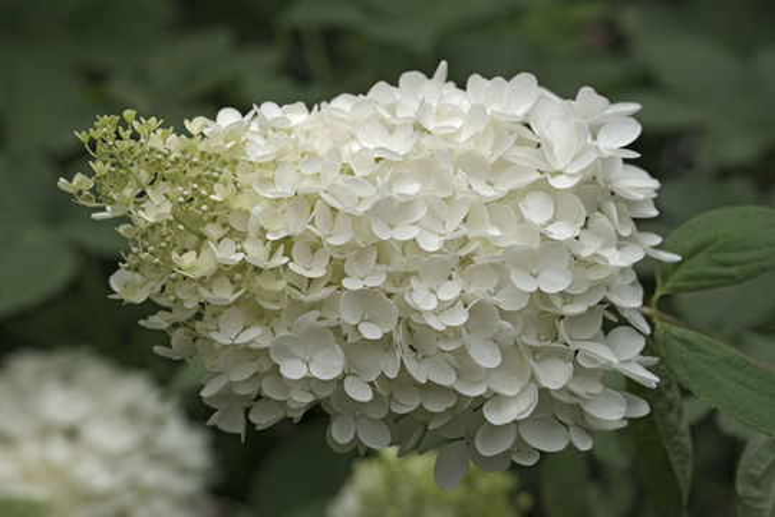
| measured depth of the white petal at pixel (511, 405) | 0.558 m |
| estimated depth of point (482, 398) | 0.572 m |
| estimated 3D distance, the white petal at pixel (511, 405) to point (378, 297) | 0.064 m |
